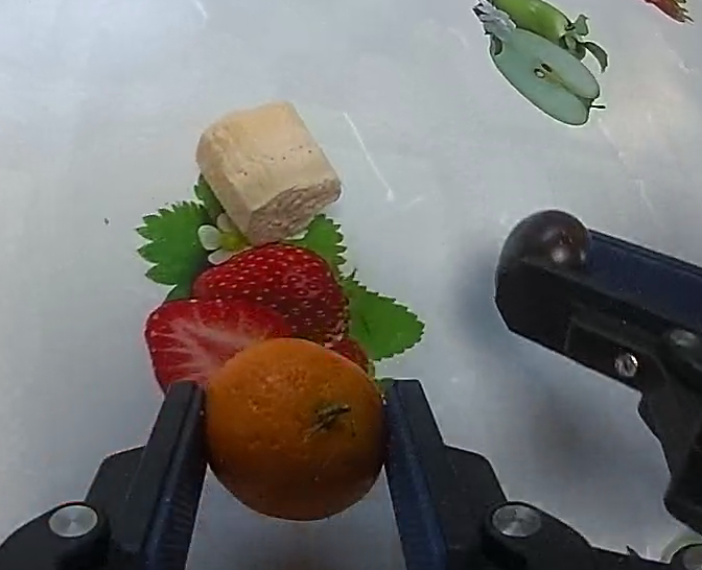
How far is the spot at pixel [125, 354] from me, looking through this camera?
a: 0.150 metres b: 0.106 metres
a
Range to the spot at pixel [322, 424]?
a: 0.060 metres b: 0.019 metres c: 0.107 metres d: 0.034 metres
c
how far away is the spot at pixel [374, 538] from the camera in this shot
a: 0.149 metres b: 0.589 metres c: 0.297 metres d: 0.075 metres
a
